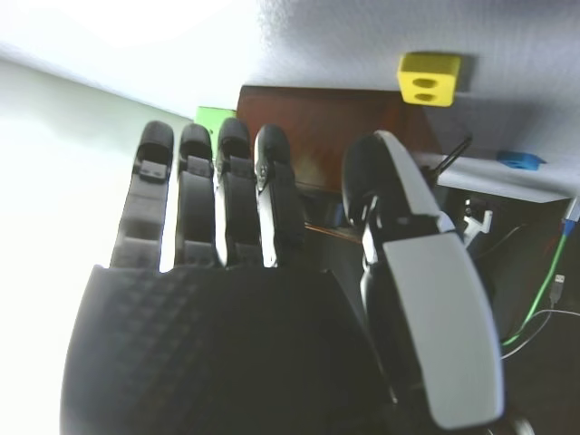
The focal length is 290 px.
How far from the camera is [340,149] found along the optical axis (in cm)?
17.5

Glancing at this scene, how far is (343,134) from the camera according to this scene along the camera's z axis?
0.174 meters

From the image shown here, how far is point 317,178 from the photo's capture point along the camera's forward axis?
0.182 metres

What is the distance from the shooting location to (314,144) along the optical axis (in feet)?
0.603

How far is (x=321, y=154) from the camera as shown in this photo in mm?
182

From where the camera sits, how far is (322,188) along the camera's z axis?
18.1 centimetres

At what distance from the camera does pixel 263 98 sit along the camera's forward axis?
0.202 metres

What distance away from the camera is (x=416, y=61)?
0.369 feet

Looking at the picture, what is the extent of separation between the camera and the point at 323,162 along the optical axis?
181mm
